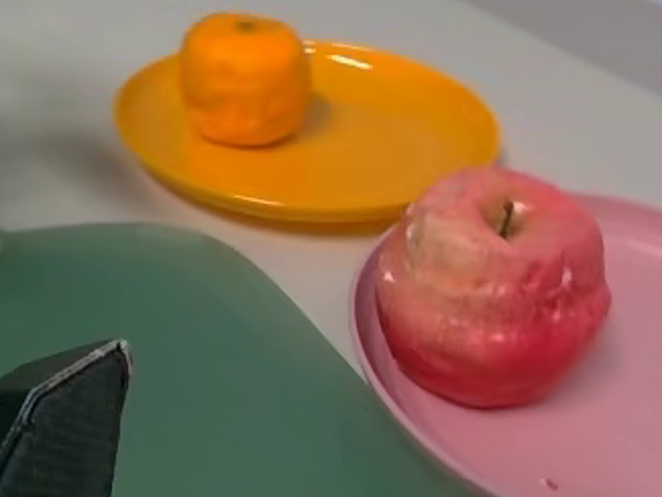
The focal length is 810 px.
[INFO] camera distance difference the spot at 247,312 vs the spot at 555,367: 1.6 inches.
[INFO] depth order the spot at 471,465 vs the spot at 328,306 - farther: The spot at 328,306.
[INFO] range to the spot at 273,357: 11.2 inches.
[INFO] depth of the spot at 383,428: 10.3 inches.
